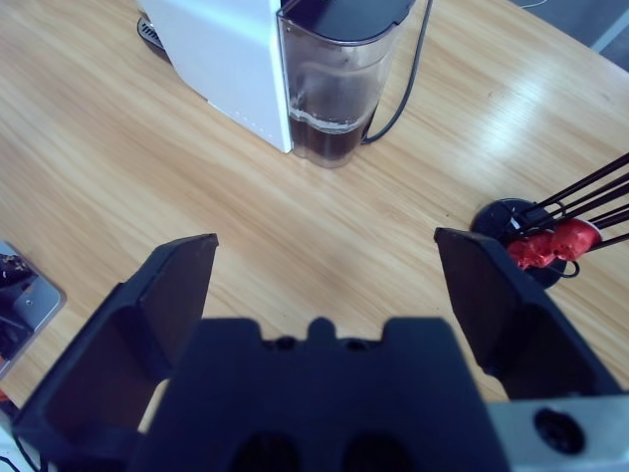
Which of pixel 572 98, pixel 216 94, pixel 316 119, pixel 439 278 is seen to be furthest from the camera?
pixel 572 98

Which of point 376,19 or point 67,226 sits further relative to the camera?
point 67,226

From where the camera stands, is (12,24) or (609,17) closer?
(12,24)

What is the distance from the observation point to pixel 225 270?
1.050 feet

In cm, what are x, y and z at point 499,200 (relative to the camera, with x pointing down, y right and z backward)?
(-4.2, 22.2, -35.2)

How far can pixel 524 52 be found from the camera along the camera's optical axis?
0.420 metres

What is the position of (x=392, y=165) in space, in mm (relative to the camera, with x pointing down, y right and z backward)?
(-85, 95, -363)

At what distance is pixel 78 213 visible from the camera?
1.095 feet

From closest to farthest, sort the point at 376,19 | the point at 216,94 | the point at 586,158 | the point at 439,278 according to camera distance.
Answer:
the point at 376,19
the point at 439,278
the point at 216,94
the point at 586,158

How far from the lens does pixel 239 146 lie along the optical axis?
0.364m

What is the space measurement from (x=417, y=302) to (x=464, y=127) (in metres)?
0.234

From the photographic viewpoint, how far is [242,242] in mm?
330

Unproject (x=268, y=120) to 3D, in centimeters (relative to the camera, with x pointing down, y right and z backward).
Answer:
(-12.3, -4.9, -32.3)

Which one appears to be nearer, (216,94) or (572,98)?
(216,94)

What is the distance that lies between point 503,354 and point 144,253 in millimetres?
338

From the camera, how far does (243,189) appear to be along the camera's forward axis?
0.348 m

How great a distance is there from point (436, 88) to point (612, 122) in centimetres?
25.0

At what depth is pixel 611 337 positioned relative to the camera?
12.14 inches

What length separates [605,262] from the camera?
33.3 centimetres

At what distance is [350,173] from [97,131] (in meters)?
0.311

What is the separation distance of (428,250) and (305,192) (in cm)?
15.7

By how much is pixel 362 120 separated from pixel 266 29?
0.119 meters

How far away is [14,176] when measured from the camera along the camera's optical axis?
1.132ft
